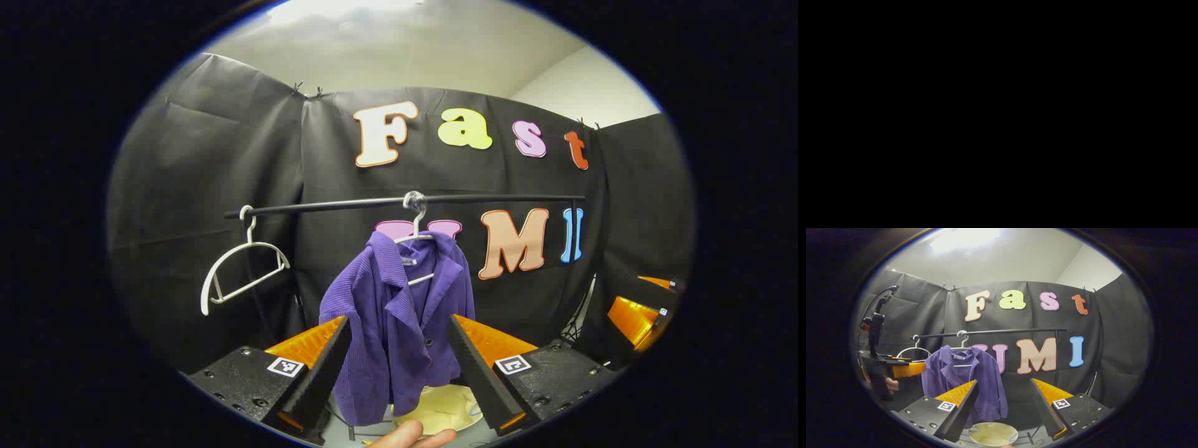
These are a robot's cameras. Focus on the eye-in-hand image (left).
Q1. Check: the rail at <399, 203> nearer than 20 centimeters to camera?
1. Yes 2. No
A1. 2

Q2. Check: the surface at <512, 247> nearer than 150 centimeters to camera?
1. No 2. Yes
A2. 2

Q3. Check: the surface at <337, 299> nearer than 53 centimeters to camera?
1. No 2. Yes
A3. 2

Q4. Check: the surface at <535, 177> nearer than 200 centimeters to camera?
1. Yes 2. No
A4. 1

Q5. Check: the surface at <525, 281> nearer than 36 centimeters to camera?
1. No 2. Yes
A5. 1

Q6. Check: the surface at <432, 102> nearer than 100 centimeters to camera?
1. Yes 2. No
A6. 1

